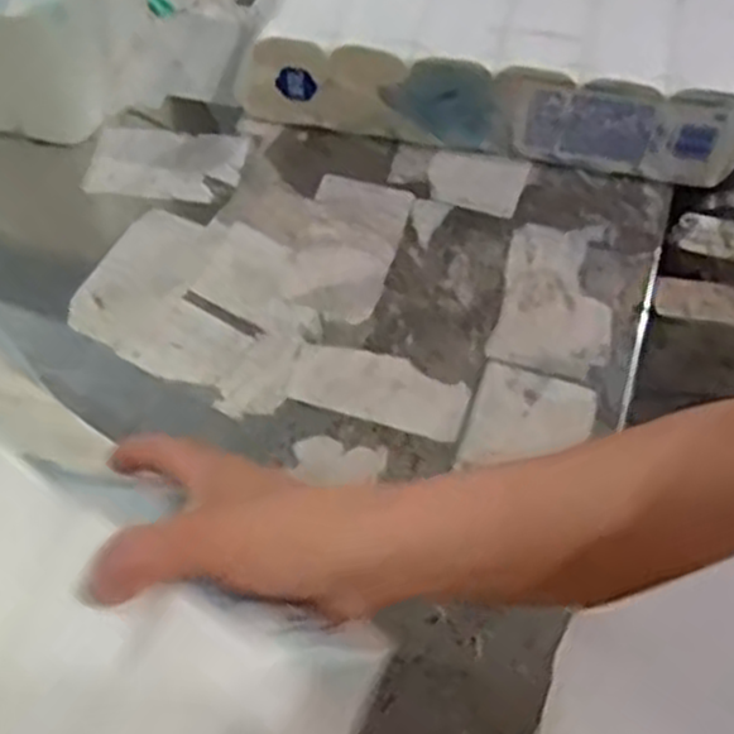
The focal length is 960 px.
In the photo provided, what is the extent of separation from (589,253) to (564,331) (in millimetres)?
79

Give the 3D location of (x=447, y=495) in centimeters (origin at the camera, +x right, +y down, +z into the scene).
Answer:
(2.9, 4.8, 36.8)

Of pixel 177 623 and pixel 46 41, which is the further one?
pixel 46 41

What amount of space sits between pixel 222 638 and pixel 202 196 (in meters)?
0.515

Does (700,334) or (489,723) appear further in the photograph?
(700,334)

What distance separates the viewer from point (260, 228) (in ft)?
2.503

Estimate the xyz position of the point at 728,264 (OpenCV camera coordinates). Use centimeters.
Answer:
(26.7, -7.7, 75.5)

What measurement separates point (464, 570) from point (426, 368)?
0.329 metres

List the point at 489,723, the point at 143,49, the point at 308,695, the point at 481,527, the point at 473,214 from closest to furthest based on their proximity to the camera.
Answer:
1. the point at 308,695
2. the point at 481,527
3. the point at 489,723
4. the point at 473,214
5. the point at 143,49

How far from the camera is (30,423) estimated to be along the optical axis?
0.473m

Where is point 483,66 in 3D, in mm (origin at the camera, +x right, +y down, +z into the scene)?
(85, -226, 735)

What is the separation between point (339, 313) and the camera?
725 millimetres

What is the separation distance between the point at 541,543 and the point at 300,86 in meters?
0.527

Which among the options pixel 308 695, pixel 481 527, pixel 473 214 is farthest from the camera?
pixel 473 214

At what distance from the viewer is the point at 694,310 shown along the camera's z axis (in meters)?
0.741

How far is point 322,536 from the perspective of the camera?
361 mm

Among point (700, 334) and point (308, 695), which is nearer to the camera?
point (308, 695)

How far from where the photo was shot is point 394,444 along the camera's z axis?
657 millimetres

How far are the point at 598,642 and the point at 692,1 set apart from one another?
66.7 cm

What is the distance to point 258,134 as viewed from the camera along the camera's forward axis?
0.841m

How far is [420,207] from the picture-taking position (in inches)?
30.86

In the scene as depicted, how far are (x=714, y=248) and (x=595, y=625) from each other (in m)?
0.535

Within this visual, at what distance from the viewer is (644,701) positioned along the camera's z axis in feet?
0.843
